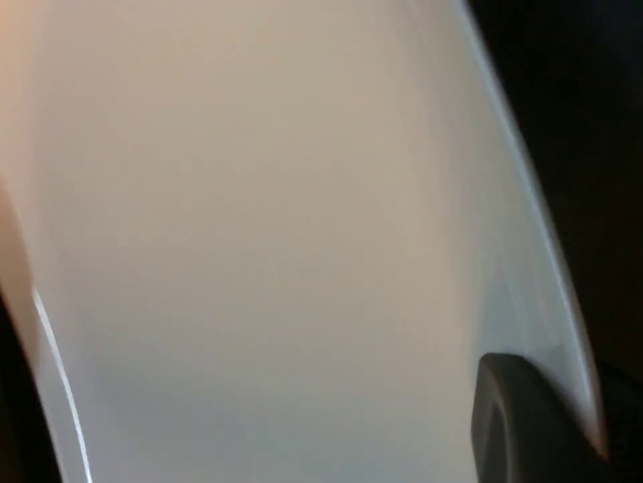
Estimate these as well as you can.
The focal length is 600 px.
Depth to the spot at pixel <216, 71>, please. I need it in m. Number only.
0.198
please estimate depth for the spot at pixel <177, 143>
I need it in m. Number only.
0.214
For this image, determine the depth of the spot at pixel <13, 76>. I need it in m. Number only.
0.249
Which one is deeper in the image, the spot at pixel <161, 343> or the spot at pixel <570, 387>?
spot at pixel <161, 343>
